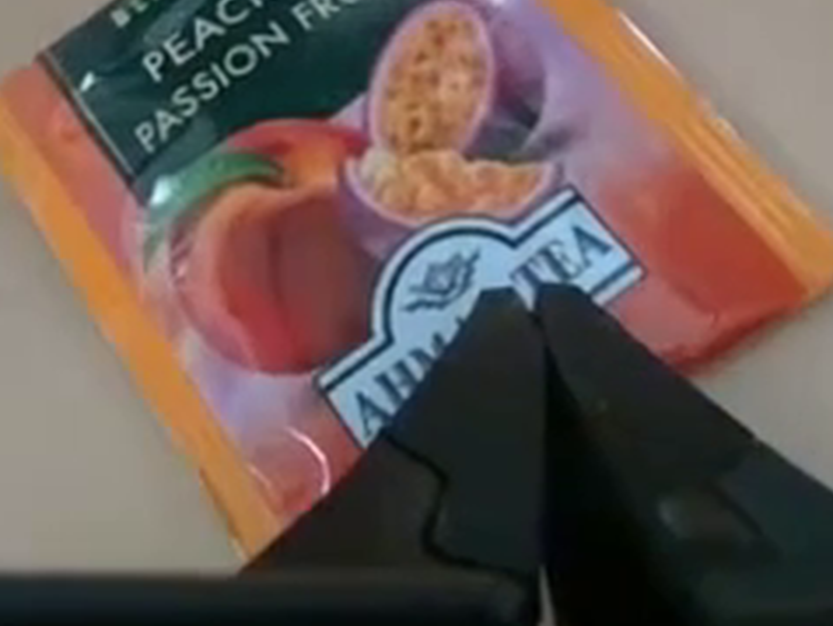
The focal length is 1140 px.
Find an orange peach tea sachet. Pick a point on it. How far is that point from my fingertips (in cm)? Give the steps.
Where the fingertips would meet: pixel (525, 377), depth ≈ 10.9 cm
Orange peach tea sachet: pixel (358, 124), depth ≈ 11.4 cm
Ahead = object depth - fingertip depth = 11.4 - 10.9 = 0.5 cm
Right of the fingertips ≈ -1.6 cm
Down from the fingertips ≈ -2.4 cm
Straight-line distance = √(ahead² + right² + down²) = √(0.5² + (-1.6)² + (-2.4)²) = 2.9 cm
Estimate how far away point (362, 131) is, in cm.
11.4
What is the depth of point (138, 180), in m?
0.119
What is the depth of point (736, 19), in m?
0.116
